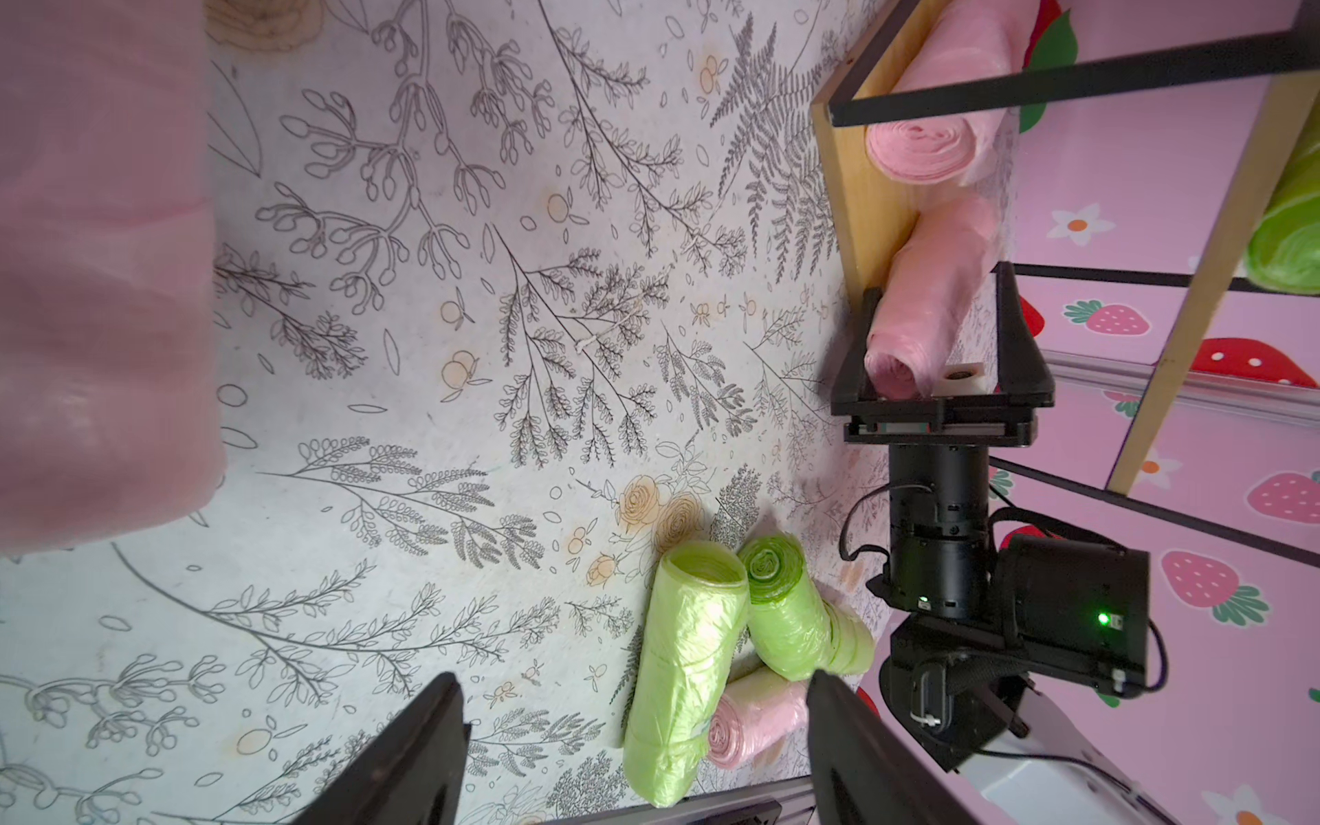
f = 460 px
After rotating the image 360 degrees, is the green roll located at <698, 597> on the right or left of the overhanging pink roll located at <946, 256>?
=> left
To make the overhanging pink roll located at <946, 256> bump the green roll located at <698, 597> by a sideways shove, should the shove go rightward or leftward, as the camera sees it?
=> leftward
